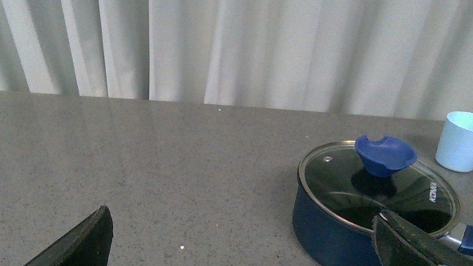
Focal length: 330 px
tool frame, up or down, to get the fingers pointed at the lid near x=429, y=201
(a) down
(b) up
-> (a) down
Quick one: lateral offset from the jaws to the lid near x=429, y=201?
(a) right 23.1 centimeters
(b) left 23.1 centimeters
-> (a) right 23.1 centimeters
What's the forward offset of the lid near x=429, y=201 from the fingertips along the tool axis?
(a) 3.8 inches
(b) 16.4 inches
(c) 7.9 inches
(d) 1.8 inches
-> (c) 7.9 inches
